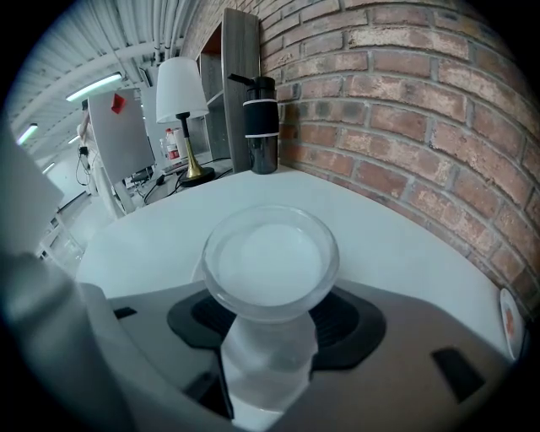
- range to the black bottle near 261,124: 27 cm.
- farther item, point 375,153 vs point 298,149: Point 298,149.
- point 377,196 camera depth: 23 cm.
